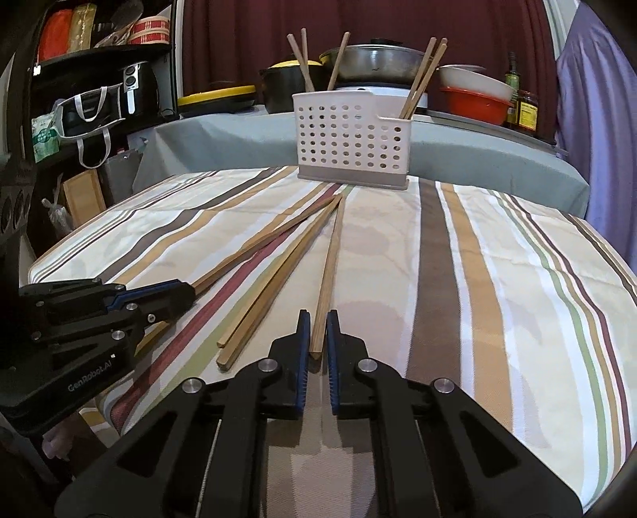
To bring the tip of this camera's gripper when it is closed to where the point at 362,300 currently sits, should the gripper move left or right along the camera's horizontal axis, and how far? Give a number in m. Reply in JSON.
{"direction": "right", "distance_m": 0.027}

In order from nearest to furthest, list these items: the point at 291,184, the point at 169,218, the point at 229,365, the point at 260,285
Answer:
the point at 229,365 → the point at 260,285 → the point at 169,218 → the point at 291,184

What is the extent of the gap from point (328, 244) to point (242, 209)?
139mm

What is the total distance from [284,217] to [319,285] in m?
0.12

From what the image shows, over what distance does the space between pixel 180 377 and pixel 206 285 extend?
79 millimetres

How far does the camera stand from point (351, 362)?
8.2 cm

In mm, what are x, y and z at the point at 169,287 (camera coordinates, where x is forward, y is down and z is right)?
(135, 19, -95)

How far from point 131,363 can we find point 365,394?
9.5 centimetres

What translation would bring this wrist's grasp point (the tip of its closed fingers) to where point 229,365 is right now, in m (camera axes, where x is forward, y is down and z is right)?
(-0.015, 0.020, -0.048)

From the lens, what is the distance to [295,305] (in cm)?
15.3

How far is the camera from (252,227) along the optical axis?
0.25m

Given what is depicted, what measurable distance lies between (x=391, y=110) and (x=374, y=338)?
12.84 inches

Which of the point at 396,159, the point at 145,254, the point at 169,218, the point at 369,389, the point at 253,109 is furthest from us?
the point at 253,109

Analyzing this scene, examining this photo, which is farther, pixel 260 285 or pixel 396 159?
pixel 396 159

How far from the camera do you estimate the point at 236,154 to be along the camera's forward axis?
23.29 inches

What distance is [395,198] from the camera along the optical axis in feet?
1.03

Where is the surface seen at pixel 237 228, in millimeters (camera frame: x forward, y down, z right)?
(252, -31, -87)

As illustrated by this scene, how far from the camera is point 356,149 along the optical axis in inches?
13.40

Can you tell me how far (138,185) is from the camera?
0.75 meters

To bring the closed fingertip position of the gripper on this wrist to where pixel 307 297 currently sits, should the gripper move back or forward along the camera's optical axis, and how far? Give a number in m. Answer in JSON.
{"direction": "forward", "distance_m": 0.030}

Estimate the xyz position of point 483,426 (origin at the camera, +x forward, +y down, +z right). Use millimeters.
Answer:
(44, 47, 46)

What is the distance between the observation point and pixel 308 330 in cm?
10.7

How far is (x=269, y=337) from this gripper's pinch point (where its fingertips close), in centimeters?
3.0

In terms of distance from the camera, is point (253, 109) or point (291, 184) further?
point (253, 109)

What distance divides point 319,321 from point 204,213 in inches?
9.33

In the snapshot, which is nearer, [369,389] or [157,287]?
[369,389]

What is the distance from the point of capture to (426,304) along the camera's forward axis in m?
0.15
